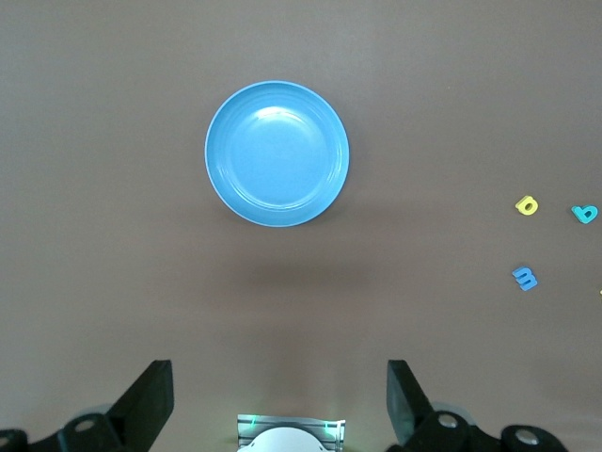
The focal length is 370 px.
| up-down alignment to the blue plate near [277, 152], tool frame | up: 141 mm |
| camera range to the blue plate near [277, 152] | 513 mm |
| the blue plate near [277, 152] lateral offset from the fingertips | left: 27 mm |
